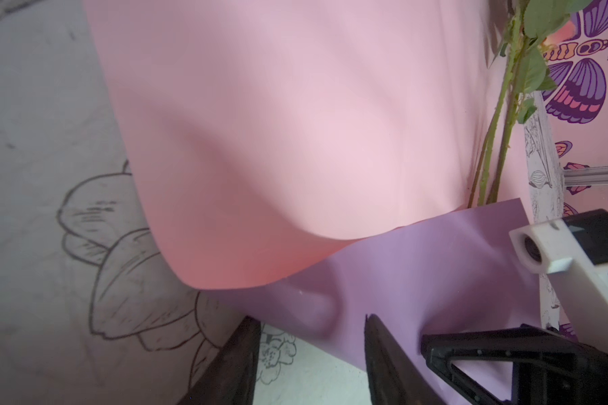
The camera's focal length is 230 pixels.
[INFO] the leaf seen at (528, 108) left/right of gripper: right
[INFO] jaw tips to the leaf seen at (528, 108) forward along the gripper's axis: 28.1 cm
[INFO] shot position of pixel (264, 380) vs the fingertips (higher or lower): lower
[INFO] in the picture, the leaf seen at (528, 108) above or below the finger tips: above
